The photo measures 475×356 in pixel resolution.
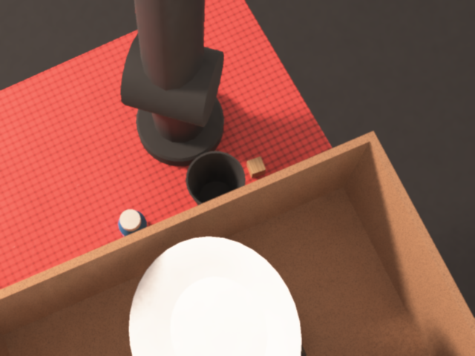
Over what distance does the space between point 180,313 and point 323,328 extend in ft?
0.876

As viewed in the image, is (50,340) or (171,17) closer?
(171,17)

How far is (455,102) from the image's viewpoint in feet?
7.034

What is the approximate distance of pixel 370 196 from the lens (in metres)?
1.015

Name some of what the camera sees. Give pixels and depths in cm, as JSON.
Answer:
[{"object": "cube", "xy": [256, 167], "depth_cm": 111.7}, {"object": "bottle", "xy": [131, 222], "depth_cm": 101.9}]

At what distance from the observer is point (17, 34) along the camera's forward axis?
2184 mm

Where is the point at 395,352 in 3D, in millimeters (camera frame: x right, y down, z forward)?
(241, 266, 1056)

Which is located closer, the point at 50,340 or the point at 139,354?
the point at 139,354

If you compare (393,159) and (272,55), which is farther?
(393,159)

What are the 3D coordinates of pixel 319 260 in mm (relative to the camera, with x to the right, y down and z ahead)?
(129, 130, 1095)

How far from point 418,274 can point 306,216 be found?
0.738 ft

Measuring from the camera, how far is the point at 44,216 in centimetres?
111.0

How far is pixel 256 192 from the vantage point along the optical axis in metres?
0.914

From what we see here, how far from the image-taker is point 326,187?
1.075 meters

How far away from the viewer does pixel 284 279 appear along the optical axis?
42.71 inches

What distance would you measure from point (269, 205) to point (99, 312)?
12.25 inches

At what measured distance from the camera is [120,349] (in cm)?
104.9

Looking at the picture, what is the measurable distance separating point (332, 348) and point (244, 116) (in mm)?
403
